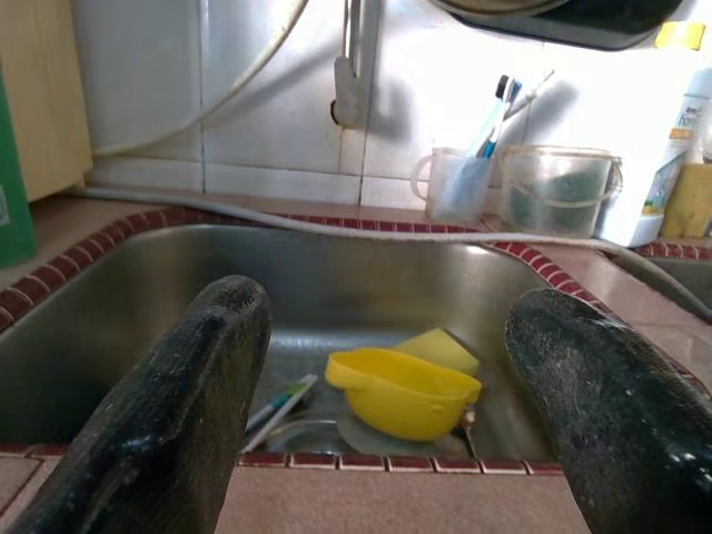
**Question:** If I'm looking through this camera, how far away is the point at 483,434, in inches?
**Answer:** Around 17.0 in.

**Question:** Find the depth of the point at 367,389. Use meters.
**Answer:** Approximately 0.356 m.

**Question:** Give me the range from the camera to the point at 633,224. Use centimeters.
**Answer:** It's roughly 48.4 cm from the lens.

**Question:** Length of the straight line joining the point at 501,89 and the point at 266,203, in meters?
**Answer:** ~0.280 m

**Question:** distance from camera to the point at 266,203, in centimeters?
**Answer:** Around 52.3 cm.

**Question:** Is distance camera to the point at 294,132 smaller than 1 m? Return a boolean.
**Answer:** True

